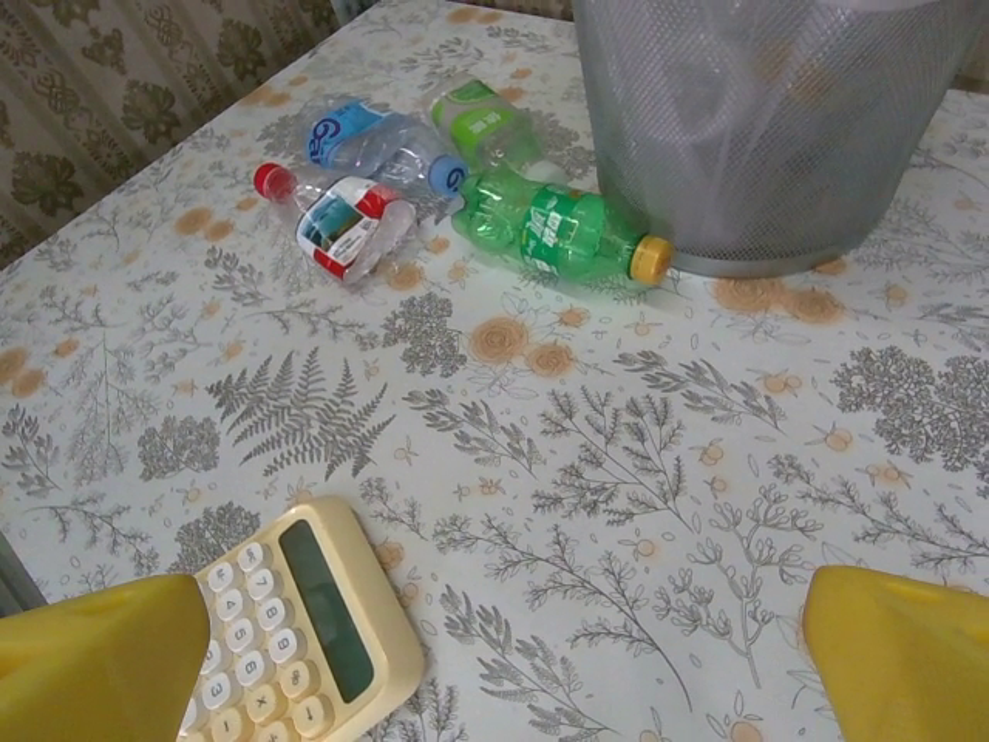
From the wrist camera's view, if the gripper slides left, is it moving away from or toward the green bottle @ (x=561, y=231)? Away from.
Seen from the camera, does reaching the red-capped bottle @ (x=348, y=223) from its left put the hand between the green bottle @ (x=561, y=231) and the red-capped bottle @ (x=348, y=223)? No.
